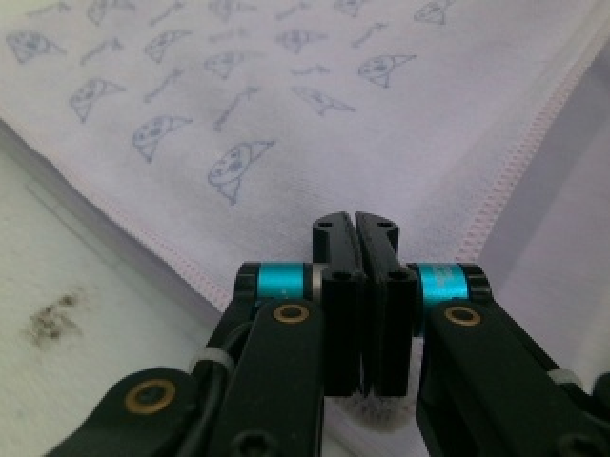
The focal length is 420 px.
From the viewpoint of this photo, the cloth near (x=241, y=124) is 8 inches away.
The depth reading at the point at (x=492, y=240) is 7 inches.
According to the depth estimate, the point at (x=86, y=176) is 7 inches from the camera.
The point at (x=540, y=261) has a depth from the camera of 7 inches.
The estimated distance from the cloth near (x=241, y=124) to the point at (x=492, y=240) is 5 inches.
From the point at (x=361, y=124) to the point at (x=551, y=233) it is 4 inches.
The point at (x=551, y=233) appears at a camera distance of 7 inches.
